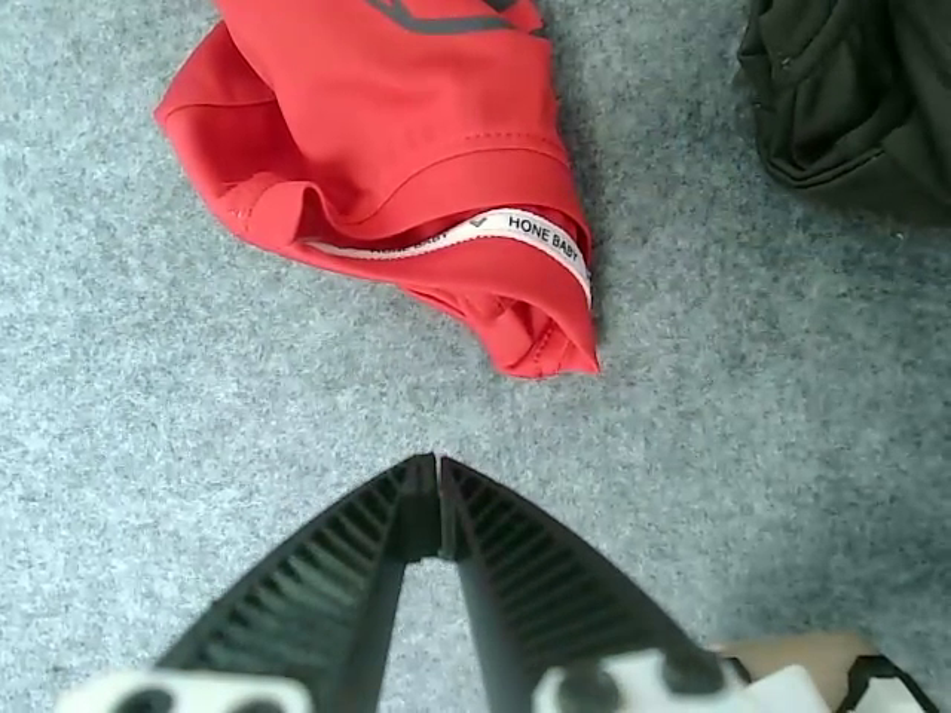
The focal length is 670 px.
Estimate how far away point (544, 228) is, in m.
0.199
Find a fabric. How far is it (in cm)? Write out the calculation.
Position in the image: (358, 132)
Edges: (196, 188), (572, 188)
Size in pixels = 572 - 196 = 376 px
True size ≈ 11.4 cm
Depth = focal length · true size / size in pixels = 670 · 11.4 / 376 = 20.3 cm
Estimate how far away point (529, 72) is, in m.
0.198
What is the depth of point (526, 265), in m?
0.195
